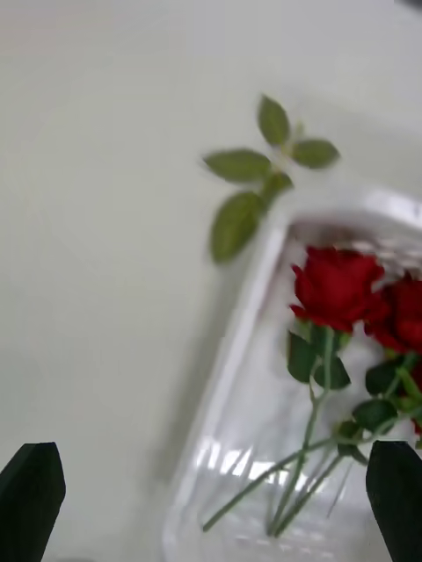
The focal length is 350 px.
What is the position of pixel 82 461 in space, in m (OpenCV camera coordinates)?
(-0.123, 0.178, 0.340)

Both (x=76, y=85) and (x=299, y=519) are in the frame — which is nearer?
(x=76, y=85)

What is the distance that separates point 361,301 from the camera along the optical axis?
25.8 centimetres

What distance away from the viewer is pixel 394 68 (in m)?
0.315

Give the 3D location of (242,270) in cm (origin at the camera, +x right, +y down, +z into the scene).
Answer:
(3.4, -1.1, 32.8)

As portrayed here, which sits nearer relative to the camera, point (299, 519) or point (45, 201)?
point (45, 201)

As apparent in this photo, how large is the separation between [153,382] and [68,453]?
0.111m

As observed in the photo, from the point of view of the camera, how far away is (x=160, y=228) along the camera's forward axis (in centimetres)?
31.5

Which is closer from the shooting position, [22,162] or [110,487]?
[22,162]

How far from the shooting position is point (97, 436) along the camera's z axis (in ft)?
1.108

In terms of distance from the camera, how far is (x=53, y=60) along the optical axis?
285mm

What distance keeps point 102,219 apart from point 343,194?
0.739 feet

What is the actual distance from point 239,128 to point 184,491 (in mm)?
333

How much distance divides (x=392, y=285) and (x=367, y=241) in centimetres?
6.4

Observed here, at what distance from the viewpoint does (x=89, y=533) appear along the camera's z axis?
0.352 meters

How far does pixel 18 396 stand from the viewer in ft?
1.061

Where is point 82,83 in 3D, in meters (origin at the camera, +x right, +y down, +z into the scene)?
(-0.105, -0.169, 0.290)

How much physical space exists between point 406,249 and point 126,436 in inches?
12.32

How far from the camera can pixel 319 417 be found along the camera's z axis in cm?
35.2

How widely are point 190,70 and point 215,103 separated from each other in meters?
0.034

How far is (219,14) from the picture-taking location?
11.56 inches
